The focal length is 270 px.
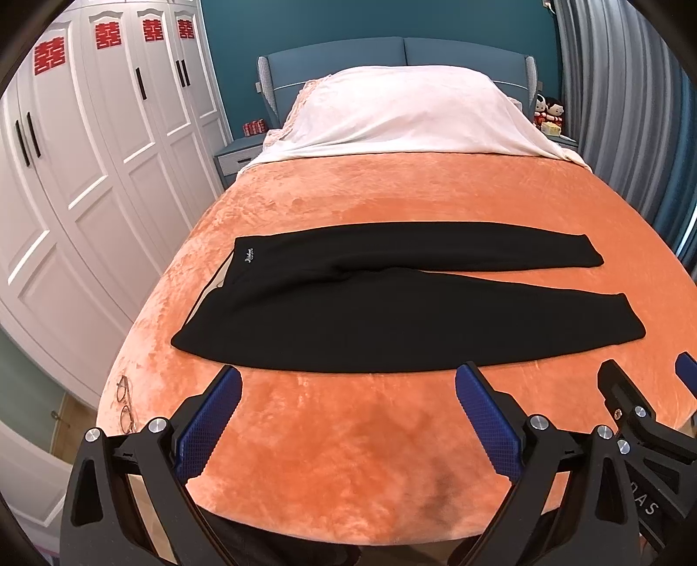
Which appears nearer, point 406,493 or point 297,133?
point 406,493

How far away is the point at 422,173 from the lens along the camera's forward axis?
0.80 metres

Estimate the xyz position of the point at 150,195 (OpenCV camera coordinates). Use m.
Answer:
(-1.051, -0.511, 1.056)

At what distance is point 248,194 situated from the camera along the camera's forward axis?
2.736 ft

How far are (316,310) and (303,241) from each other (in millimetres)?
201

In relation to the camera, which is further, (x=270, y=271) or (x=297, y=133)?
(x=297, y=133)

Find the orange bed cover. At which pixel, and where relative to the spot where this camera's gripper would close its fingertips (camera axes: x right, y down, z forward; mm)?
(349, 436), offset (-2, 142, 166)

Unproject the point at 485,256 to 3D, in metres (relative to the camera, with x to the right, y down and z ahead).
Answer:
(0.259, -0.068, 0.465)

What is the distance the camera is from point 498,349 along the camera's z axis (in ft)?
1.12

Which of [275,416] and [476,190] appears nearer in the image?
[275,416]

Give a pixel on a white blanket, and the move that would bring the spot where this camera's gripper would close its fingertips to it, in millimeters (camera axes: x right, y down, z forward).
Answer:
(405, 113), offset (225, -764, 774)

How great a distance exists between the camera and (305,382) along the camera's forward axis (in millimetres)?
357

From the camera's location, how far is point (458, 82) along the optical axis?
840 millimetres

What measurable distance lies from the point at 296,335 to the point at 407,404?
19.3 centimetres

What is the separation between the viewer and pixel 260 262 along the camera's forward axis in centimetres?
53.9

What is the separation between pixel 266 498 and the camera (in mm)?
242

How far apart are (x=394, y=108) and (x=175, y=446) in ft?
3.94

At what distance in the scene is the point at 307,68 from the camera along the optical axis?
4.117 feet

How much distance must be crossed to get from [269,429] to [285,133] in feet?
4.70
